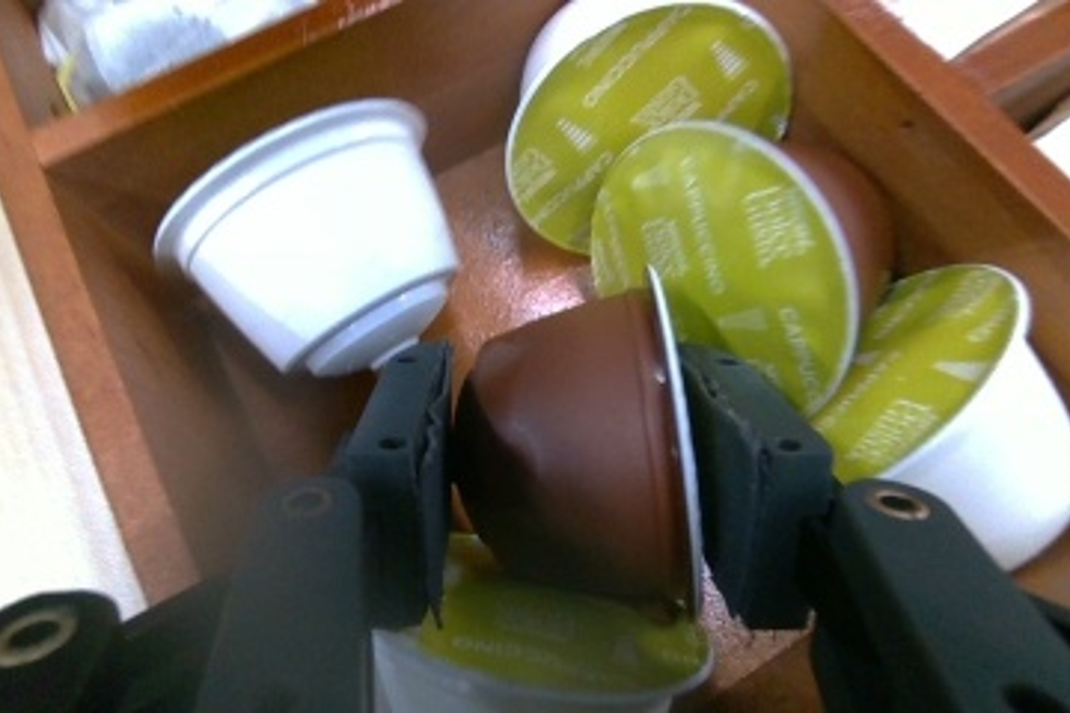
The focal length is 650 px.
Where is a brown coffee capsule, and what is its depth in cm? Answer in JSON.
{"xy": [566, 447], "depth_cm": 7.4}
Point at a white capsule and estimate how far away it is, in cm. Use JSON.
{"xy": [310, 251], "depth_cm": 9.9}
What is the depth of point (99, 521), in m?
0.129
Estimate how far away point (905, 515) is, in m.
0.061
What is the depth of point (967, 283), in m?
0.095
